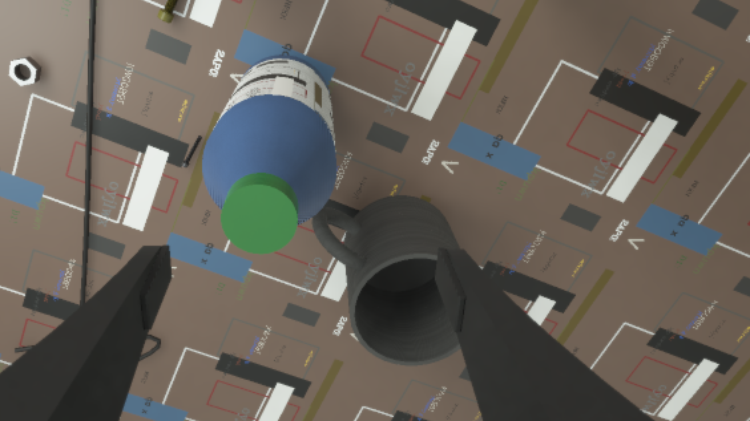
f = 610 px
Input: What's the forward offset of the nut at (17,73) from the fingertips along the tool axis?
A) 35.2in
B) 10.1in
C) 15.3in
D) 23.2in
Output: B)
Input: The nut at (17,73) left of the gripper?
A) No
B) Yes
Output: B)
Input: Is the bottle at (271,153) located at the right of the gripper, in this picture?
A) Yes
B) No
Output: B)
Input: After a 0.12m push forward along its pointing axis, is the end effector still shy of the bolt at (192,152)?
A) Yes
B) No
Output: A)
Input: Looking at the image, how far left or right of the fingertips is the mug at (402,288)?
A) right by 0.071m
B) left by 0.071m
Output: A)
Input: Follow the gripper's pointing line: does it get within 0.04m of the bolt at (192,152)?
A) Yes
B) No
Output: B)
